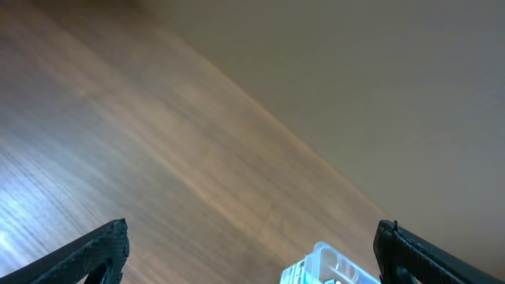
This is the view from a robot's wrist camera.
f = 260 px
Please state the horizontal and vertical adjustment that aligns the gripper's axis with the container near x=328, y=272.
13.6 cm right, 33.8 cm down.
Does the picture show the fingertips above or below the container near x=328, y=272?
Above.
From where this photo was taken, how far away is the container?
~45.6 cm.
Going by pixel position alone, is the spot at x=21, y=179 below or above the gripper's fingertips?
Above.
